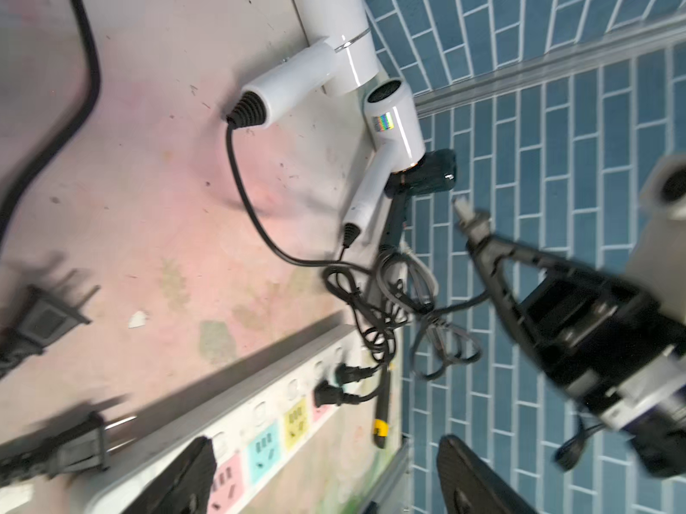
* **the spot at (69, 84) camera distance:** 0.150 m
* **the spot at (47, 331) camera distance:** 0.133 m
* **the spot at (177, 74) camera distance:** 0.201 m
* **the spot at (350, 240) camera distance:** 0.381 m
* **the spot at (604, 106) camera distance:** 0.549 m
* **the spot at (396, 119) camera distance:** 0.437 m
